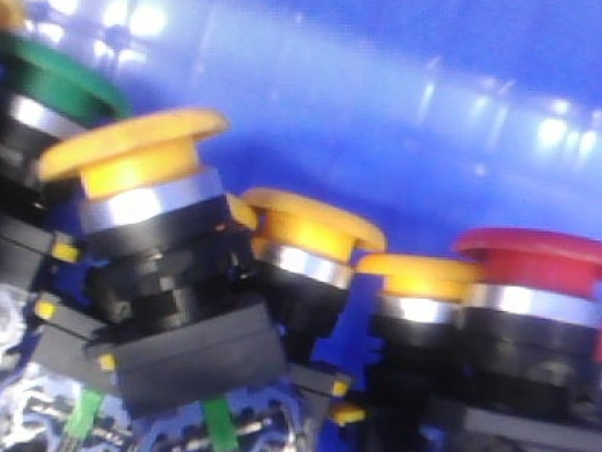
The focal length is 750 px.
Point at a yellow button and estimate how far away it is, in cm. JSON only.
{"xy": [149, 150], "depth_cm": 13.9}
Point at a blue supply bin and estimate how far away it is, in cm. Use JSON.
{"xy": [434, 109], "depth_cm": 21.2}
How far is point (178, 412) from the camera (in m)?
0.147
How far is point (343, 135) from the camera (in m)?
0.209
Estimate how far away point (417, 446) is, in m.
0.174
